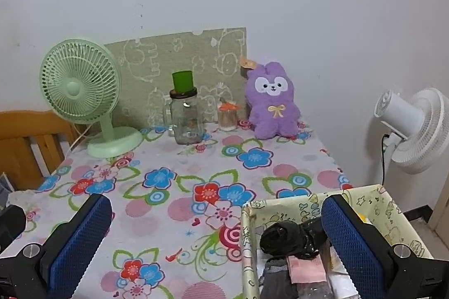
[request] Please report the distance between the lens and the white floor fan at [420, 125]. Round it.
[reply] About 59 cm.
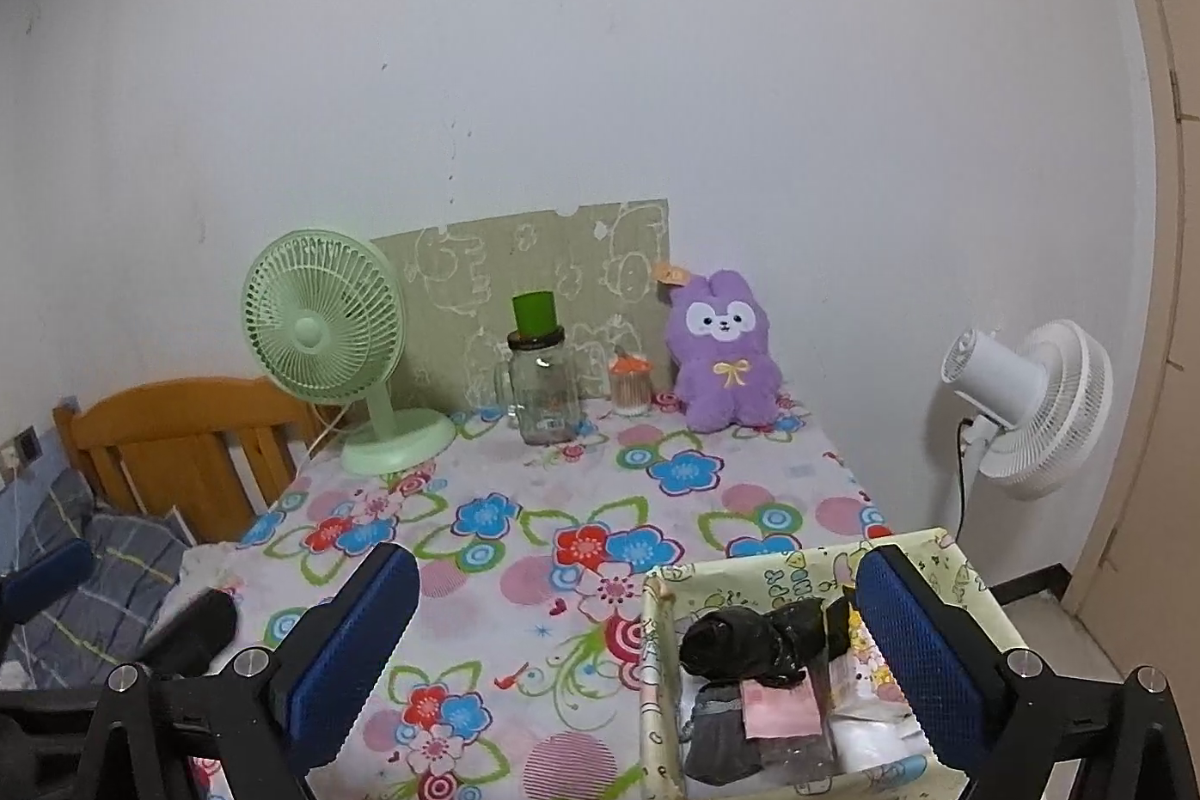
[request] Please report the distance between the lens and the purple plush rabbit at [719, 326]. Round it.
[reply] About 67 cm.
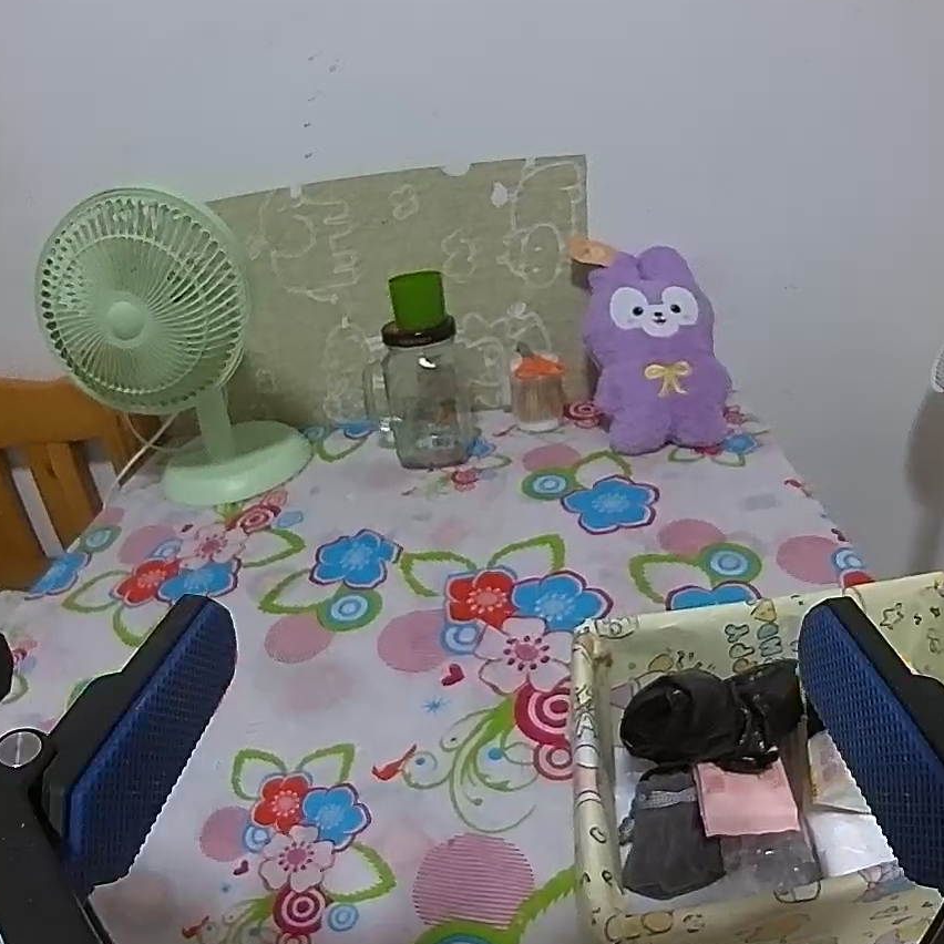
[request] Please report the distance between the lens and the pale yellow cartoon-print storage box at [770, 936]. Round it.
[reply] About 16 cm.
